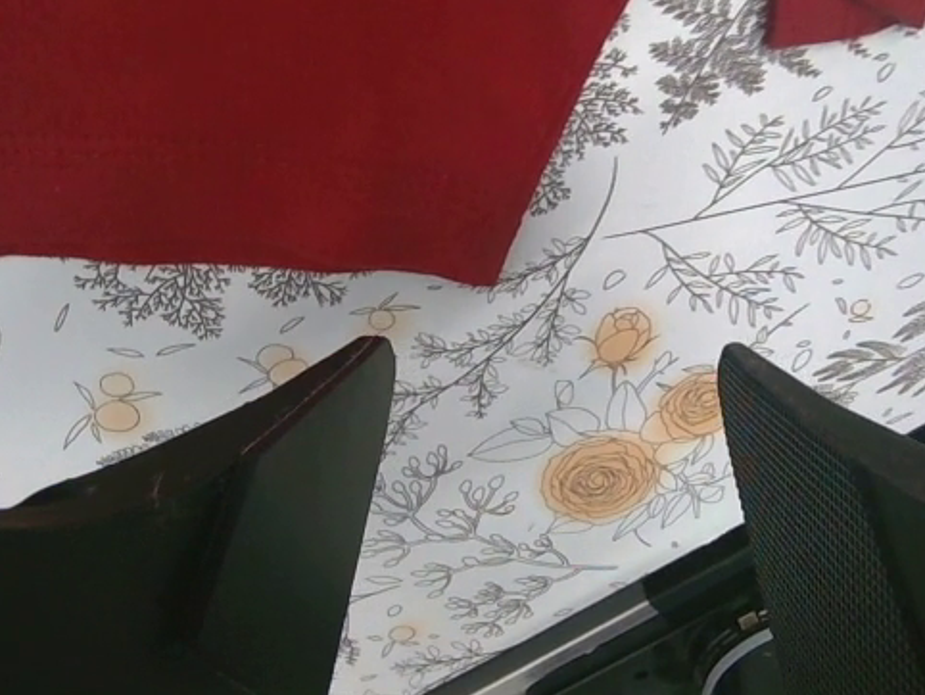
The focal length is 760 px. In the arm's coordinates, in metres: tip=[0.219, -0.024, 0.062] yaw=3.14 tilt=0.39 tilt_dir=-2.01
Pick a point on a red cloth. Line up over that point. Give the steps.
Red cloth: at (288, 31)
Spot straight below the gripper: (519, 241)
Error right in the image ≈ -0.047 m
Error up in the image ≈ 0.054 m
Image right, in the arm's axes = (cos(yaw), sin(yaw)) = (cos(3.14), sin(3.14)) = (-1.000, 0.002)
Image up, in the arm's axes = (-sin(yaw), cos(yaw)) = (-0.002, -1.000)
Move = error right × image right + error up × image up = -0.047 × (-1.000, 0.002) + 0.054 × (-0.002, -1.000) = (0.047, -0.054) m
New position = tip + move = (0.219, -0.024) + (0.047, -0.054) = (0.266, -0.078) m
Distance to move = √(0.047² + (-0.054)²) = 0.072 m
Lined up before moving (within 0.02 m)? 0.072 ≥ 0.02, so no
